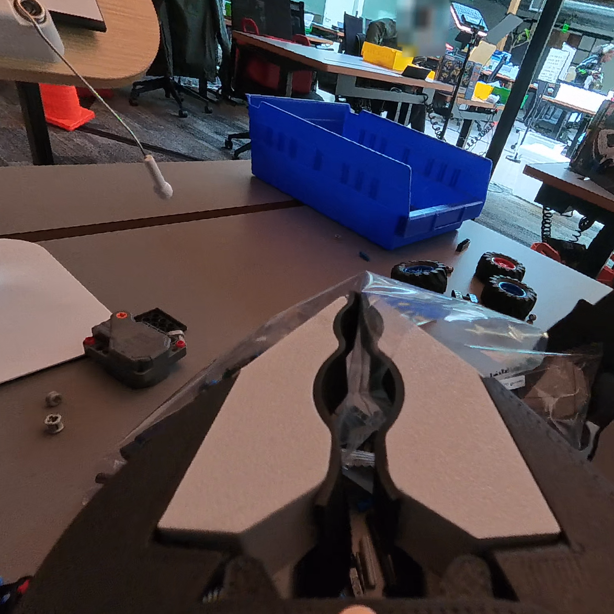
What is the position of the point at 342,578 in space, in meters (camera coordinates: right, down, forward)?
(0.018, 0.128, 0.188)

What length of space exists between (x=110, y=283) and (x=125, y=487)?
31.8 cm

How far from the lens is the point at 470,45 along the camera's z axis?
9.050ft

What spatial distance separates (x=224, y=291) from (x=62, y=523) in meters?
0.217

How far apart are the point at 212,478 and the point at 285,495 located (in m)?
0.013

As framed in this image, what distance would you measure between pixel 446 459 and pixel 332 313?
0.057m

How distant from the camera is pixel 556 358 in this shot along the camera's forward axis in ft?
0.612

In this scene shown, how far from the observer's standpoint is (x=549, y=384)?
178 mm

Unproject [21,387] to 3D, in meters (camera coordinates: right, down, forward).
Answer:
(-0.160, 0.047, 0.261)

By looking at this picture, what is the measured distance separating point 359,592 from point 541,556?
0.160 m

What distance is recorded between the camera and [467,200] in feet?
1.901

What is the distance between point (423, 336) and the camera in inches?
4.17

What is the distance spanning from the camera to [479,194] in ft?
1.967

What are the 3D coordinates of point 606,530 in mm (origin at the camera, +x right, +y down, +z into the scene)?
(46, 34, 56)

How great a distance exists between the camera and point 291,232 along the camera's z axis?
1.664ft

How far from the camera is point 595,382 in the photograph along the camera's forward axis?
0.197 m

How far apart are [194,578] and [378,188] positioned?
47.6cm

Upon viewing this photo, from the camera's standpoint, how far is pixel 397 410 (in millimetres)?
91
